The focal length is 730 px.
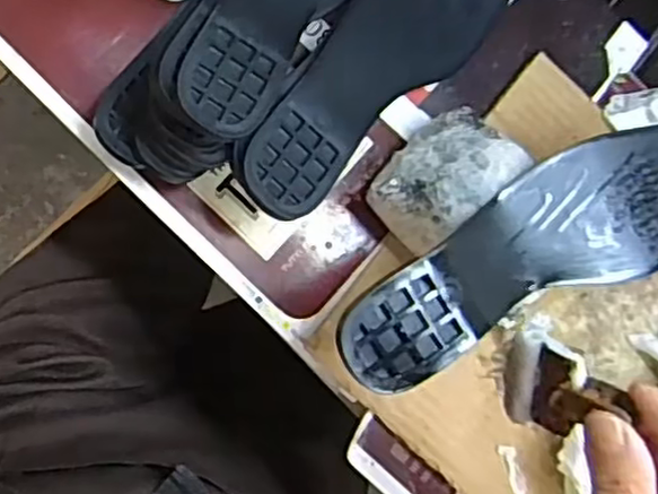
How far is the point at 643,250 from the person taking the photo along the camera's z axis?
474mm

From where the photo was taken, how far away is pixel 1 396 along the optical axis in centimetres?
46.7

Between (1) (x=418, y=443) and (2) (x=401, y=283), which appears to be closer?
(2) (x=401, y=283)

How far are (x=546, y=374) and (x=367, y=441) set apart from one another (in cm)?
15.8

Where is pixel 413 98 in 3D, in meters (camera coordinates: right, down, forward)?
(0.052, -0.098, 0.508)

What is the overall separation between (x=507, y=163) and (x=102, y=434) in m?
0.288

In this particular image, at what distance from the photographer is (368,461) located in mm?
489

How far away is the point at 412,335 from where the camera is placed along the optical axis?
0.417 meters

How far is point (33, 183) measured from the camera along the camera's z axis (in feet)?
3.685

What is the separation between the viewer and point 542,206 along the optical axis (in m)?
0.448

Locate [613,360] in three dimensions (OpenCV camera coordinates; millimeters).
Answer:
(176, 70, 555)

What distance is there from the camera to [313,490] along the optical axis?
59.0 cm

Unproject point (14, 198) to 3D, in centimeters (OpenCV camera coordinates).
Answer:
(-50.7, -7.5, 111.4)

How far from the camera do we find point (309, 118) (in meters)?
0.442

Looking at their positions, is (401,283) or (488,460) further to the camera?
(488,460)

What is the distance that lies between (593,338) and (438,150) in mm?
178

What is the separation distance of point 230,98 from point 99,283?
23.4 centimetres

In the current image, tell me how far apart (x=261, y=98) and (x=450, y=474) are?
0.265m

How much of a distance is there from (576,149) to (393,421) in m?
0.191

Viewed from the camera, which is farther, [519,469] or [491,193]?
[519,469]

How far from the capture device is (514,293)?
449mm
